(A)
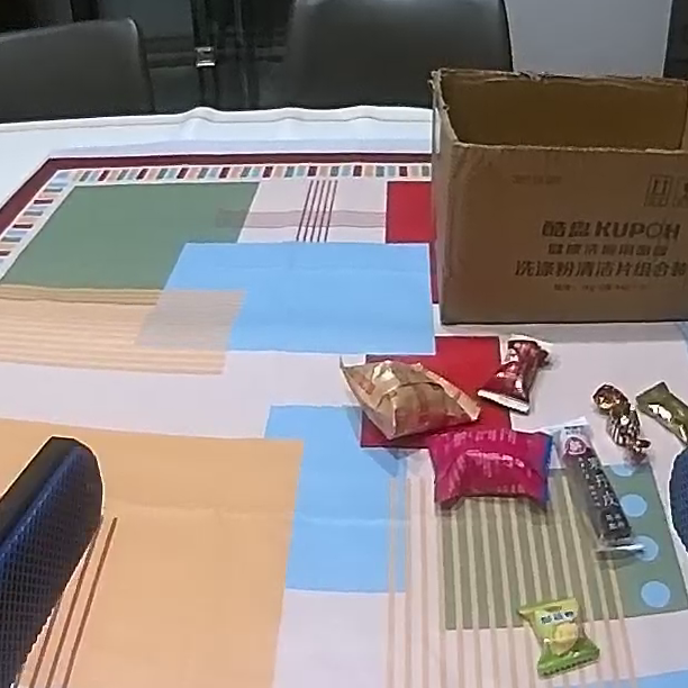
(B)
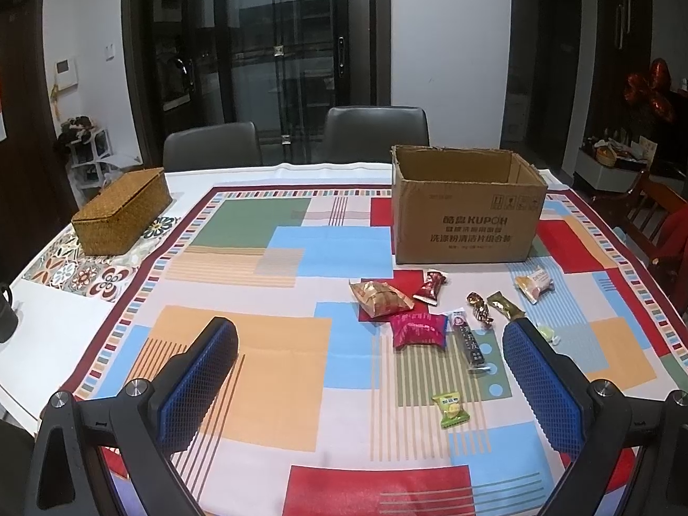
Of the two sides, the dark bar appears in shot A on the right.
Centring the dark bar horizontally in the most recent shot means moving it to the left.
